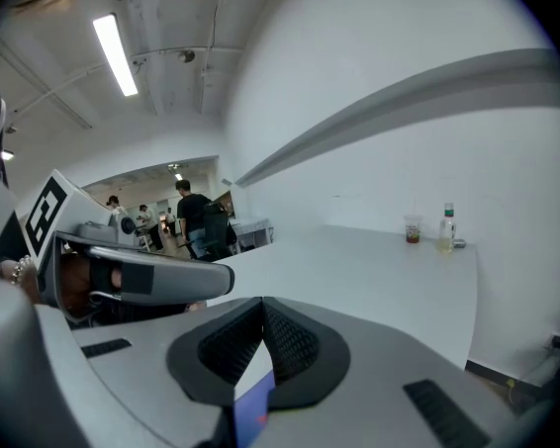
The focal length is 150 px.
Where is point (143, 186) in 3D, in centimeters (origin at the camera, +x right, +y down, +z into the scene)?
(-483.8, -137.2, 405.7)

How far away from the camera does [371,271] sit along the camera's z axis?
499mm

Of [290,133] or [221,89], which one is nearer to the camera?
[290,133]

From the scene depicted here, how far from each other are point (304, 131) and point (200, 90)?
103.64 inches

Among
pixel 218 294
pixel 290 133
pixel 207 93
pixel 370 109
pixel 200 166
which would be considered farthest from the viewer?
pixel 200 166

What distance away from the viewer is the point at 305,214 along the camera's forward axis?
1.49m

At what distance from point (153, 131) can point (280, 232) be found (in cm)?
310.1

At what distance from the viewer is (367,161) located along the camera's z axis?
0.83m

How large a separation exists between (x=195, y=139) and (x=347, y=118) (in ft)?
9.56

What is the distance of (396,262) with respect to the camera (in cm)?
50.8

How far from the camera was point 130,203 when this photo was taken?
3.84 metres

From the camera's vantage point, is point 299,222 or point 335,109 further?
point 299,222

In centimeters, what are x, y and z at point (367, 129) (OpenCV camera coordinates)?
(53.4, -56.2, 75.7)

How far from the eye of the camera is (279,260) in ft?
2.39

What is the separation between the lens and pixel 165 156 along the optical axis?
224.5 cm

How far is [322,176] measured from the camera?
1.18m

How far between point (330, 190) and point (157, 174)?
593.6 cm

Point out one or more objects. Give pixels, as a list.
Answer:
- notebook (252, 409)
